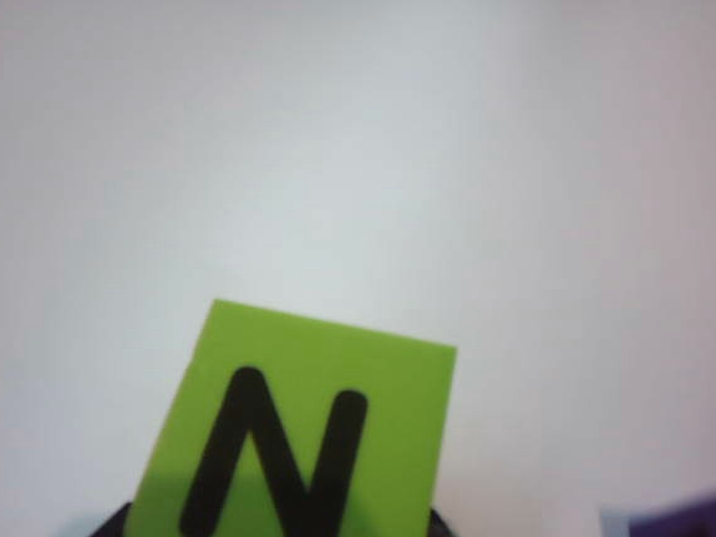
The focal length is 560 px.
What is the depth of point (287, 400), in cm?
9.5
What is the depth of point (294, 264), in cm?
20.1
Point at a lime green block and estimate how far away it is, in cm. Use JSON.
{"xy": [296, 449], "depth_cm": 9.2}
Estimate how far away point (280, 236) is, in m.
0.207
